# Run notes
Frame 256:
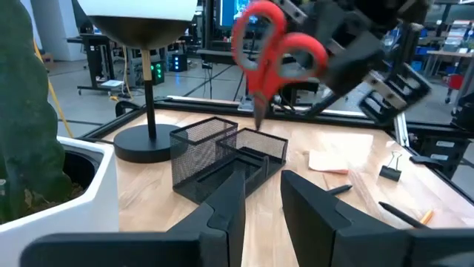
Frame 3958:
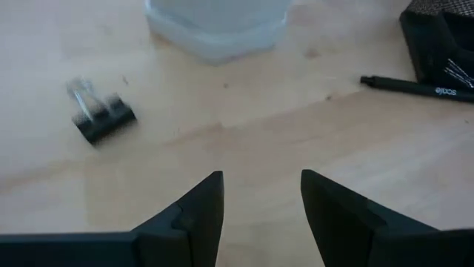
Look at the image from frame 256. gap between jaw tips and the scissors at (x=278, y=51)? Roughly 0.100 m.
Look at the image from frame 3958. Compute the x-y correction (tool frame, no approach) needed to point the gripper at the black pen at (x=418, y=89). Right by 0.141 m, up by 0.024 m.
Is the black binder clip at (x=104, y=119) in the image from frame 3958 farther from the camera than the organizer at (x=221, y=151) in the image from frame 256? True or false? False.
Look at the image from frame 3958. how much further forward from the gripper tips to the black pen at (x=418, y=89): Roughly 0.105 m.
